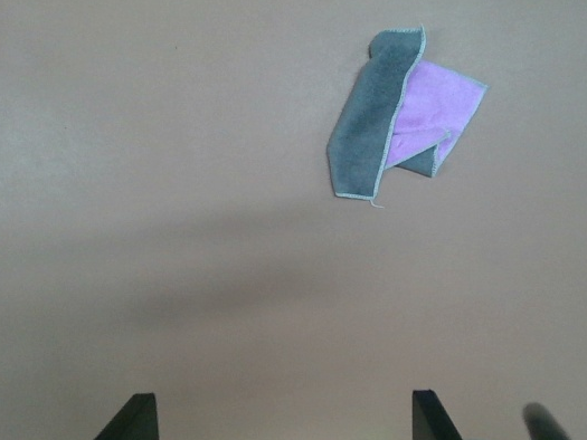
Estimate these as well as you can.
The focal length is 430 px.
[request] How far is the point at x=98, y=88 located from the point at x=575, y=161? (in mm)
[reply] 653 millimeters
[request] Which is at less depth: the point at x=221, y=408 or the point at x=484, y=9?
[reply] the point at x=484, y=9
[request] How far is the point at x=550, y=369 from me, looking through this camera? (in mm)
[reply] 632 millimeters
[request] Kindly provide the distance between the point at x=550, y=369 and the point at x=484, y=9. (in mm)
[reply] 527 millimeters
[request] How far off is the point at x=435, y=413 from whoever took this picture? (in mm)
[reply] 124 millimeters
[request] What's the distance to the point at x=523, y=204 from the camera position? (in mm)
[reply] 589 millimeters
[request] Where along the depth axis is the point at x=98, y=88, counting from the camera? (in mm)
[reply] 596 millimeters
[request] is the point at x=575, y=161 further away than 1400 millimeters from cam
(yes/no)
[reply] no
